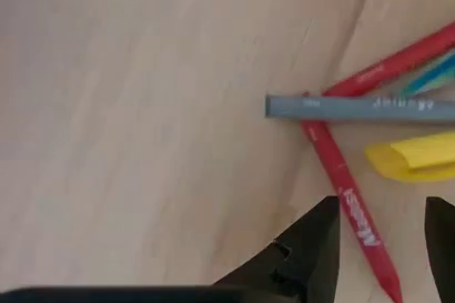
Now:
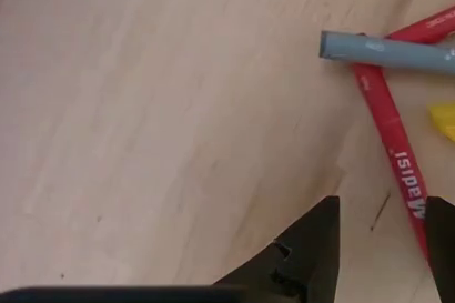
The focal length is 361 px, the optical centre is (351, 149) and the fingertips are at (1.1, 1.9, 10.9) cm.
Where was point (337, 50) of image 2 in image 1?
[281, 109]
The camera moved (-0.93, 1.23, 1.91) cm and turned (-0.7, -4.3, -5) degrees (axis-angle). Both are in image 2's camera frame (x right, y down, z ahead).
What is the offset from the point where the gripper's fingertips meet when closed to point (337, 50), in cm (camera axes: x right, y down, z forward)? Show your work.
Match in image 1: (281, 109)
Lens distortion: small
Corrected for the turn = (281, 109) rotated by (0.7, 4.3, 5) degrees = (313, 100)
Shift in y = 100 - 50 = 50 px
Pixels from centre = 100 - 149 = -49 px
Depth = (focal length * move down - pixels from centre * move ahead) / shift = (361 * 1.23 - (-49) * 1.91) / 50 = (444.03 - (-93.59)) / 50 = 537.62 / 50 = 10.8 cm
Right of the camera = (x - centre x) * depth / focal length = (337 - 351) * 10.8 / 361 = -0.4 cm
Down from the camera = (y - centre y) * depth / focal length = (50 - 149) * 10.8 / 361 = -3.0 cm
Offset = (right, down, depth) - fingertips = (-0.4, -3.0, 10.8) - (1.1, 1.9, 10.9) = (-1.5, -4.9, -0.1) cm
Between the fingers? no
